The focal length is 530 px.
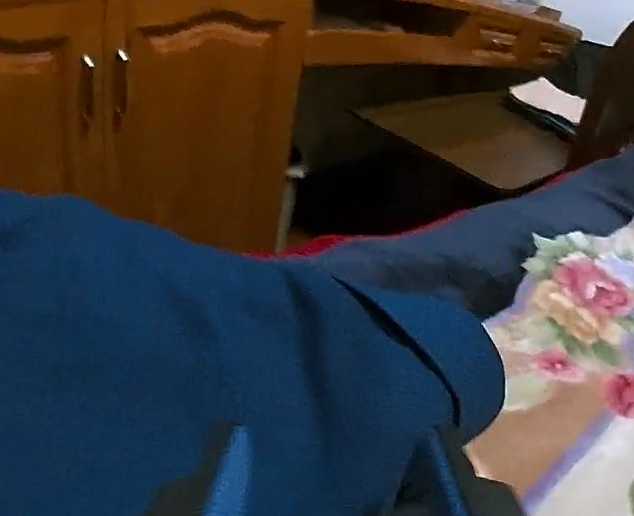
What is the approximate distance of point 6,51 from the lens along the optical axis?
68.7 centimetres

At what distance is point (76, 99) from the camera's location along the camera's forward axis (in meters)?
0.819

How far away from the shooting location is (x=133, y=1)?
2.618ft

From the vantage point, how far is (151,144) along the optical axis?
0.973 m

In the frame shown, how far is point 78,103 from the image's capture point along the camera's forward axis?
0.825 m

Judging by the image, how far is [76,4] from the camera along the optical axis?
0.729 m
